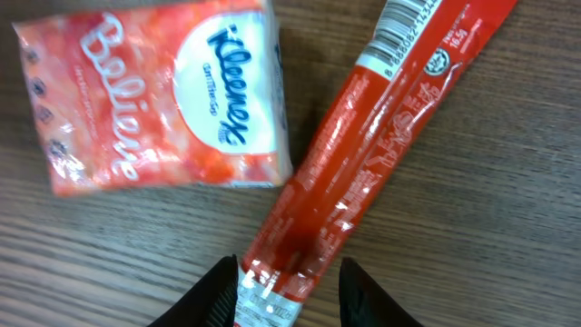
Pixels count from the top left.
- What's the left/right, up/down, in/out move that gets the jaws onto the barcode at (406, 14), in inches? Just the number. Use signs: + is left and up and forward.
= -1.5, 3.0, 1.2
- The orange-and-white packet at (434, 33) - right of the hand or not?
= yes
- To get the orange-and-white packet at (434, 33) straight ahead of the gripper, up or down in its camera view?
= up
- How far does the hand need to go straight ahead to be even with the orange-and-white packet at (434, 33), in inches? Just the number.
= 1.1
